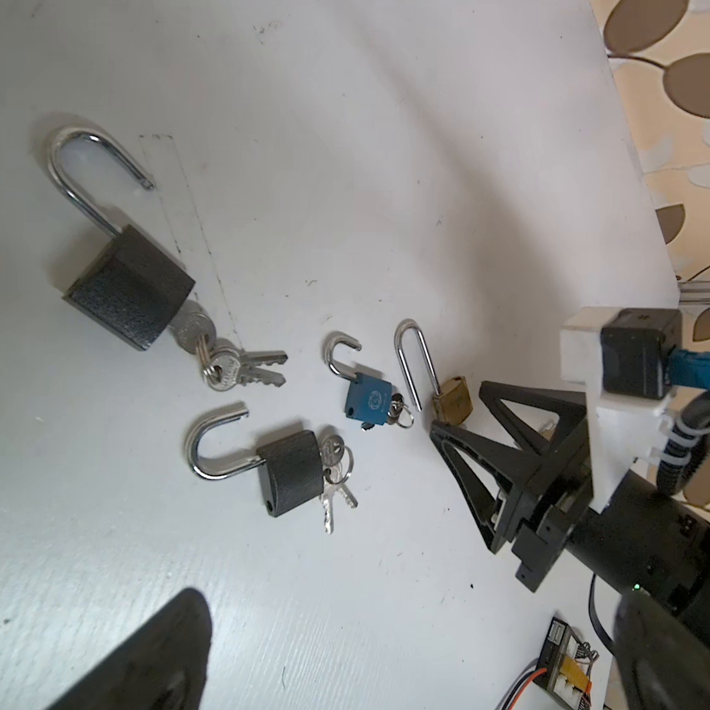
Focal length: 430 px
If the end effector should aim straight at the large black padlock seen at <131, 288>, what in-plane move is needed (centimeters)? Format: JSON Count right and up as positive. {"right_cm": -9.8, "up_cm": 4.4}
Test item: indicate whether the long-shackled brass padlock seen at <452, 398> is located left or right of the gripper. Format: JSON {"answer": "right"}
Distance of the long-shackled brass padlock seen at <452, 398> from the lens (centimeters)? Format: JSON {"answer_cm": 29.9}
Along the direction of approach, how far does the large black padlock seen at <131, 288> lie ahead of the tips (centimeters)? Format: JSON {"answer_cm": 8.6}
